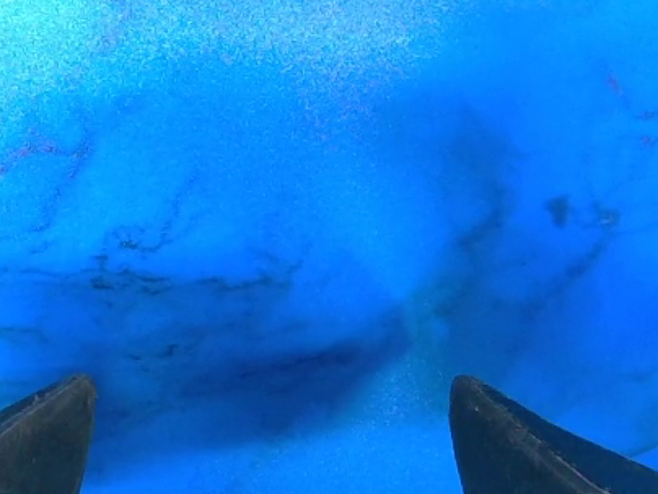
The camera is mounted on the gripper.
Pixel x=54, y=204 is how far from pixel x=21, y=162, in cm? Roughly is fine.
1 cm
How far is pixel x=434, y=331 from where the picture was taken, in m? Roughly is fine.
0.17 m
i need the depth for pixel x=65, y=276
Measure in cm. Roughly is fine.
14 cm
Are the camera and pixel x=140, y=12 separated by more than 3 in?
yes
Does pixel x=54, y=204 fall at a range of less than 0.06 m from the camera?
no
